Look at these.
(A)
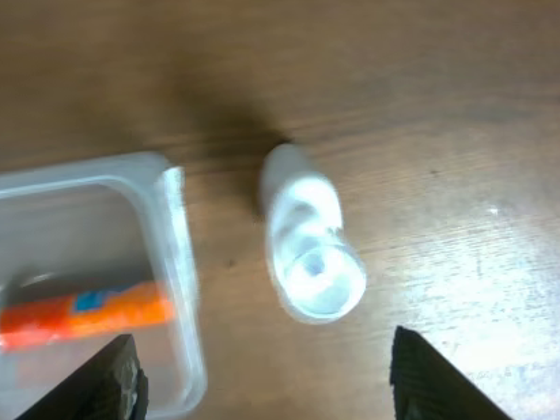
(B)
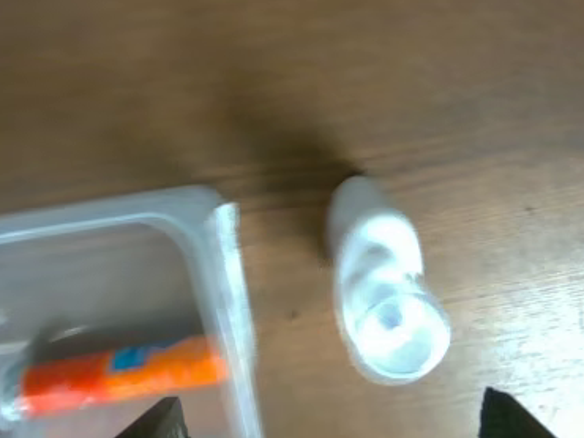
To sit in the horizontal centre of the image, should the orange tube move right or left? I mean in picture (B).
Right
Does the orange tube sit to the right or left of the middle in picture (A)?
Left
